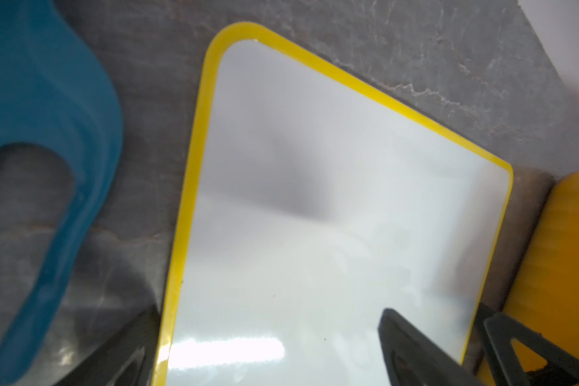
### My camera shows the blue fork at x=27, y=138; should I move up or down in this frame to point straight at it?
up

### Tell me whether the blue fork at x=27, y=138 sits left of the fingers. Answer yes or no.
Yes

### How far in front of the tool tip does the blue fork at x=27, y=138 sit along the gripper's pointing direction, ignoring sideways offset? (in cm) Number only.
0.6

